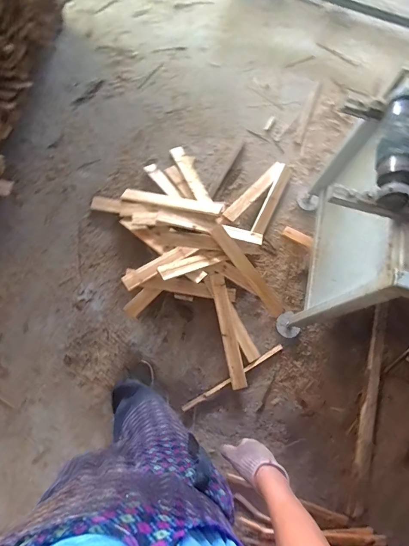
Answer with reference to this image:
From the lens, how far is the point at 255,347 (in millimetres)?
1439

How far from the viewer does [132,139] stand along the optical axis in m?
1.67

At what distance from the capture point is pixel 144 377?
4.474ft

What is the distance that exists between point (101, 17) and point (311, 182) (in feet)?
4.96

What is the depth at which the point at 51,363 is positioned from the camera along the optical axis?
1.30m

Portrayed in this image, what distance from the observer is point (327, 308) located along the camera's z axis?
1030 millimetres

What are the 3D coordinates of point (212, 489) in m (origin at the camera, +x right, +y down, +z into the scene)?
(0.011, 0.328, 0.486)

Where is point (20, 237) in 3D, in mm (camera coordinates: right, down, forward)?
(-806, -157, 1399)

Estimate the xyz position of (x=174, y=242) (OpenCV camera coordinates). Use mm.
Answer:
(-133, -135, 1402)

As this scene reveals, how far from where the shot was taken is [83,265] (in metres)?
1.45

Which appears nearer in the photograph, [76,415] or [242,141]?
[76,415]

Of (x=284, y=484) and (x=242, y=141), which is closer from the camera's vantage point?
(x=284, y=484)

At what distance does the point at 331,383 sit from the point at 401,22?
225.4cm

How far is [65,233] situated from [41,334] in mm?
459

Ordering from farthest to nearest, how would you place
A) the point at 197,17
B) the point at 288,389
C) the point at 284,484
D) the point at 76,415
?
1. the point at 197,17
2. the point at 288,389
3. the point at 76,415
4. the point at 284,484

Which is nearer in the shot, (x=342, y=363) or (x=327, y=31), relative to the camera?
(x=342, y=363)

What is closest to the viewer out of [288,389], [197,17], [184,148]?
[288,389]

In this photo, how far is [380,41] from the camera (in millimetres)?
2025

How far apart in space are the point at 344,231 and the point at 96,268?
3.507 feet

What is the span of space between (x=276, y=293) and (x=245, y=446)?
0.96 meters

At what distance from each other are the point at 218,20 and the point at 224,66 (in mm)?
344

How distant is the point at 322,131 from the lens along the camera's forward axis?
5.901ft

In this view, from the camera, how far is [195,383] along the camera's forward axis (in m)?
1.34
